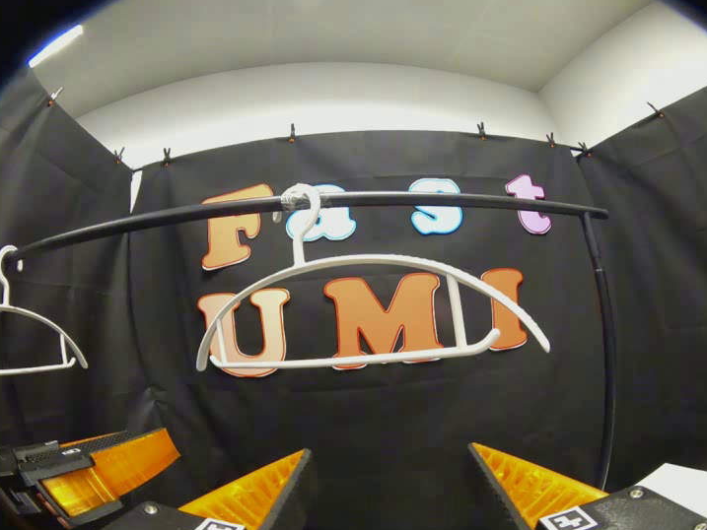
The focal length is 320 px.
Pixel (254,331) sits 95.6 centimetres from the camera.
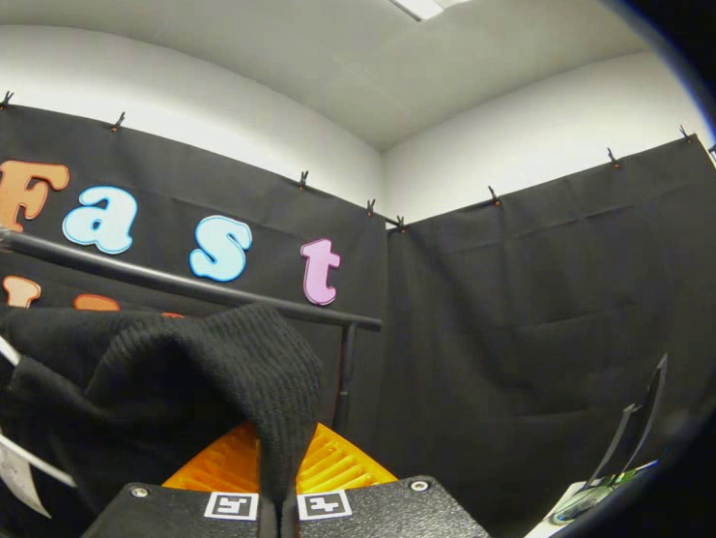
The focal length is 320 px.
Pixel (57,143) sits 59.9 centimetres from the camera.
